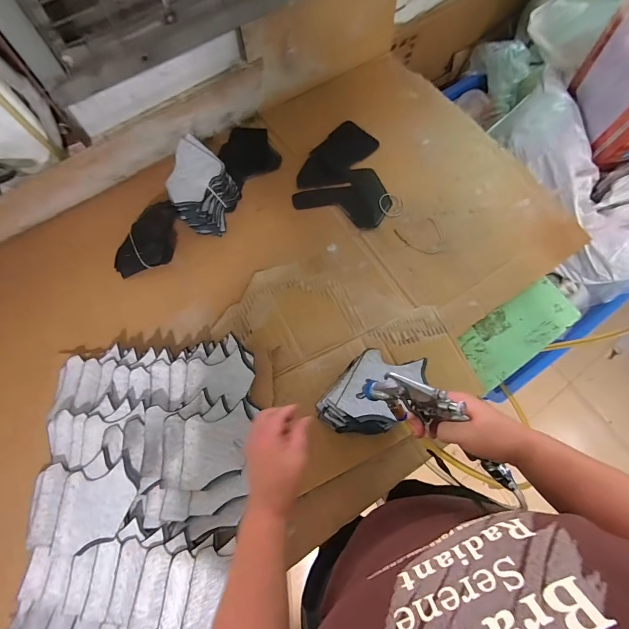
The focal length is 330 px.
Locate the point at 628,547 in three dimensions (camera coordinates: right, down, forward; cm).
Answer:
(20.6, 15.3, 21.9)

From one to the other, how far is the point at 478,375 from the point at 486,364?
0.02 metres

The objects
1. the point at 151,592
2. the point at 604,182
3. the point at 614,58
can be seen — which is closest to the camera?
the point at 151,592

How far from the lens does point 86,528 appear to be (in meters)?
0.47

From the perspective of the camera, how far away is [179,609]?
454mm

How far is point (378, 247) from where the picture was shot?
63.1 cm

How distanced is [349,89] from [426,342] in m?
0.58

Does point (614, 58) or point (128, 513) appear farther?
point (614, 58)

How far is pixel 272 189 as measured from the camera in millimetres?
666

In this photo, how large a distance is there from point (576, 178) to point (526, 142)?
0.447 feet

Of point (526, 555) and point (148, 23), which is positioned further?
point (148, 23)

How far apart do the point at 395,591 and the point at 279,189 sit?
0.63m

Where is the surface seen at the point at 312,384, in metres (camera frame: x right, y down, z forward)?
(-0.003, 0.117, 0.561)

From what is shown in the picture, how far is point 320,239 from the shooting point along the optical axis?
24.74 inches

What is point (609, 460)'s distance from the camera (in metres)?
1.37

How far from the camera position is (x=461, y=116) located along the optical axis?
2.286 feet

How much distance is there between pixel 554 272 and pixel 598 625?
2.979 feet

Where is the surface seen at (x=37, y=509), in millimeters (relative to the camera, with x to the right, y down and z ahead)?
(-390, 275, 472)

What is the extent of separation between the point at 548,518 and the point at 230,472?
0.40 metres

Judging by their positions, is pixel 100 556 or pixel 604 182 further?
pixel 604 182

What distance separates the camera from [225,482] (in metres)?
0.50

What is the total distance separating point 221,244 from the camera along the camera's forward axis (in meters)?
0.63

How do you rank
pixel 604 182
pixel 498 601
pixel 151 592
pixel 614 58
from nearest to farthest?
1. pixel 498 601
2. pixel 151 592
3. pixel 614 58
4. pixel 604 182
